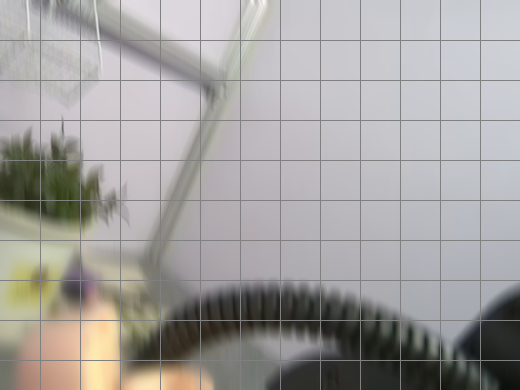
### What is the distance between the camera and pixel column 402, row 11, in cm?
87.7

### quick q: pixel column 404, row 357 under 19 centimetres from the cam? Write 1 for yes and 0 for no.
1

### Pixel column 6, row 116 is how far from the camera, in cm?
65.1

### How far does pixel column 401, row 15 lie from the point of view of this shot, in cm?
87.8

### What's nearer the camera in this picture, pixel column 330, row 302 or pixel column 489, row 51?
pixel column 330, row 302

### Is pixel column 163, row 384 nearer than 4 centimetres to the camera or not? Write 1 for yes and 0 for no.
0

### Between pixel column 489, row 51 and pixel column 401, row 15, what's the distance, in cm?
15.3

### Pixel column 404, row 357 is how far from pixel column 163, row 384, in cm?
4.3

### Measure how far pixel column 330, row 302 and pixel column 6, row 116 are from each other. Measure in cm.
70.7

